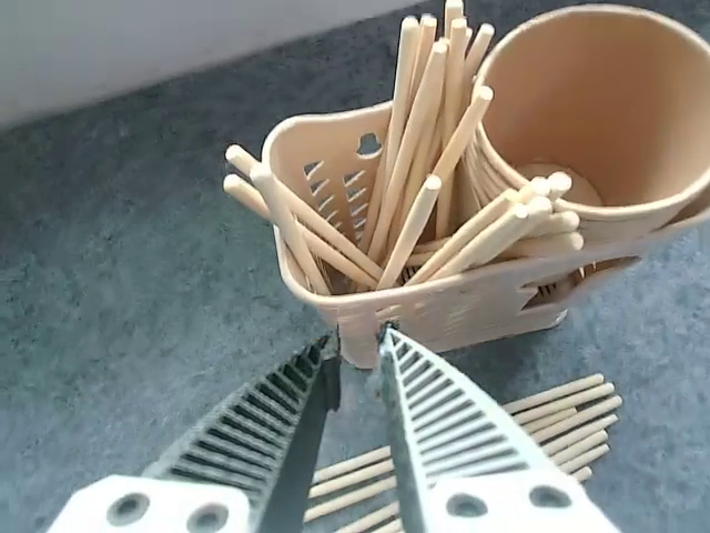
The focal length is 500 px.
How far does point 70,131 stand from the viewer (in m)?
0.39

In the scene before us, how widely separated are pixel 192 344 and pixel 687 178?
275mm

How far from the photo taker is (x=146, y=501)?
74 mm

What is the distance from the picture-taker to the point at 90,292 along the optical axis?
0.34 metres

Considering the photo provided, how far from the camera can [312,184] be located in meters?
0.22

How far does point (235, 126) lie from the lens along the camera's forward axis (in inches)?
14.87

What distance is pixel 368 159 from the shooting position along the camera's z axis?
0.21 meters

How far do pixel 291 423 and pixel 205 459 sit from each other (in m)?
0.02

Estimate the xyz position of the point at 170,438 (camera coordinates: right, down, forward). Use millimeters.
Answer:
(-111, 103, 300)

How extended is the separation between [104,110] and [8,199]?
0.10 metres

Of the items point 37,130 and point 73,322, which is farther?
point 37,130

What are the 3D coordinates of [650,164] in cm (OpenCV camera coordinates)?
(10.8, -3.6, 18.4)

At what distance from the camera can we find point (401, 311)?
0.19 metres

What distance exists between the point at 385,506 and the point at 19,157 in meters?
0.36

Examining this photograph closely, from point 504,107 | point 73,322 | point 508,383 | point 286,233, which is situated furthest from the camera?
point 73,322

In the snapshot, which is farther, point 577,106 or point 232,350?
point 232,350

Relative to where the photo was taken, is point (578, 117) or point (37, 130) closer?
point (578, 117)

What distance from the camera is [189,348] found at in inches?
12.54

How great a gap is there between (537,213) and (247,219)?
10.00 inches

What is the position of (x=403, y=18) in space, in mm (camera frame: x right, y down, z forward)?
(38, -197, 402)

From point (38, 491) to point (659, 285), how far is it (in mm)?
394

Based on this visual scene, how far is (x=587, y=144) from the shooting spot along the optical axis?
0.677 feet

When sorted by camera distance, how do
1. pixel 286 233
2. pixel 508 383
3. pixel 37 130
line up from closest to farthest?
pixel 286 233 → pixel 508 383 → pixel 37 130
